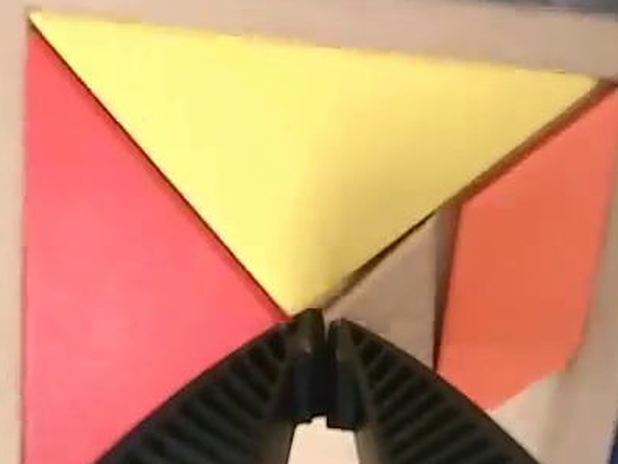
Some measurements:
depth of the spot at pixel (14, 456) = 14.6cm
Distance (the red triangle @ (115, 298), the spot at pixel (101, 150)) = 2.7cm
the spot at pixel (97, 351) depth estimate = 13.7cm
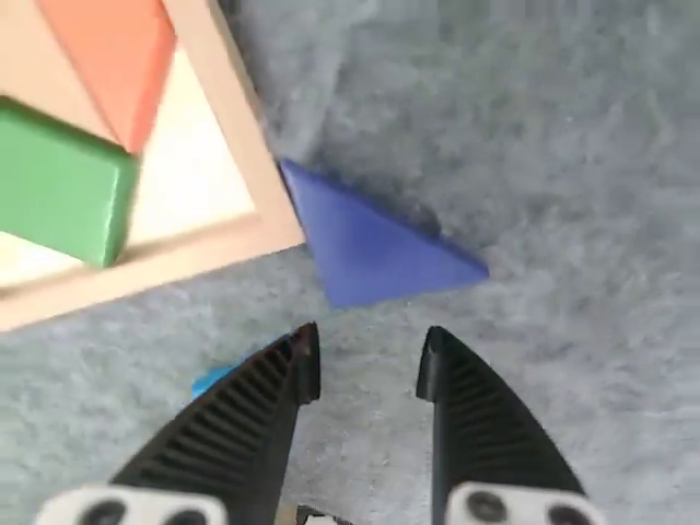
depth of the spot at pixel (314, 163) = 13.5cm
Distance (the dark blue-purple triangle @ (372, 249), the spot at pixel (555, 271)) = 5.4cm
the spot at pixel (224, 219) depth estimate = 14.2cm
